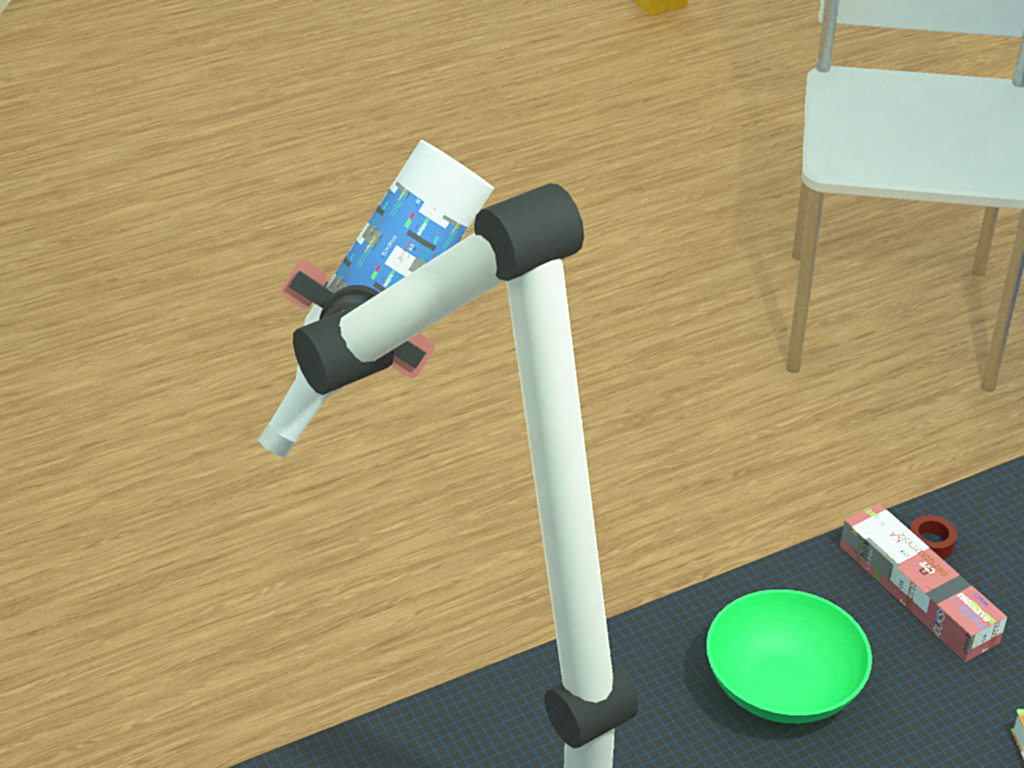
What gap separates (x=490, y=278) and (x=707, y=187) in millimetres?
2775

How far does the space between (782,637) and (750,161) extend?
8.016 feet

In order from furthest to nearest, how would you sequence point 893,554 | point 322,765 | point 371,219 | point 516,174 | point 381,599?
1. point 516,174
2. point 381,599
3. point 893,554
4. point 322,765
5. point 371,219

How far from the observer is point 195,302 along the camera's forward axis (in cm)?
359.2

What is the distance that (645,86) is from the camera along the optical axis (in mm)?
4251

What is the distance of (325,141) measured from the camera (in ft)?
13.331

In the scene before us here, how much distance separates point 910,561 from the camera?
68.11 inches

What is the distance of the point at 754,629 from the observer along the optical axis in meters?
1.690

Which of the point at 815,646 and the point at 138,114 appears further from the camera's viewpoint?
the point at 138,114

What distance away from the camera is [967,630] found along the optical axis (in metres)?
1.660

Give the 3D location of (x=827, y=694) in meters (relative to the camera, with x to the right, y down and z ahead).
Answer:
(0.301, 0.296, 1.644)

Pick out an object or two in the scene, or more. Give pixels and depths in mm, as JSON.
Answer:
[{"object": "box", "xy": [923, 582], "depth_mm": 1708}]

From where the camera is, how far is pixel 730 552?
3041 millimetres

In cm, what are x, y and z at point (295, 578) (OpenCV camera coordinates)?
(-37.6, 33.8, 299.6)

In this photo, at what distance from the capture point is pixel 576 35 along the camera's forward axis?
4.446m

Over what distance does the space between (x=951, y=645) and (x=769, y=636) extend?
17.9 centimetres

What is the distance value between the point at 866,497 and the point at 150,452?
1.333 metres

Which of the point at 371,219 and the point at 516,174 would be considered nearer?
the point at 371,219
